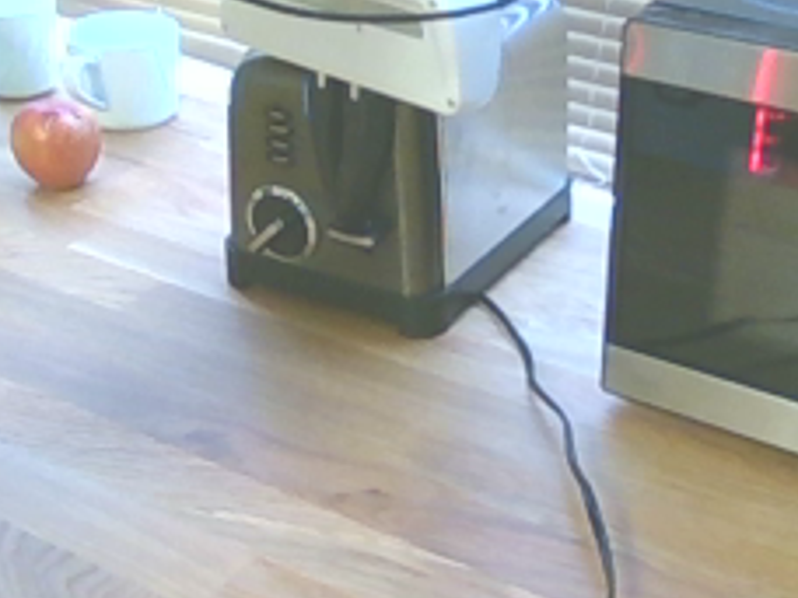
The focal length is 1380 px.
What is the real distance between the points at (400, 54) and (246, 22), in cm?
12.8
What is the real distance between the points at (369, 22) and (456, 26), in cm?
7.0
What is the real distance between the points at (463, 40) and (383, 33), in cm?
6.2
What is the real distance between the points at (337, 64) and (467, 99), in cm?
9.8
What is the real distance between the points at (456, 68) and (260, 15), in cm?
15.9
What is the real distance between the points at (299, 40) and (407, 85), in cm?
8.7
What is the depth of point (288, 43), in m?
0.830
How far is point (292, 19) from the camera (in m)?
0.821
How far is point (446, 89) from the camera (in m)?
0.760
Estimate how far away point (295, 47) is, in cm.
82.7
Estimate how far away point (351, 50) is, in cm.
79.8
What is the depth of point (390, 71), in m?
0.784
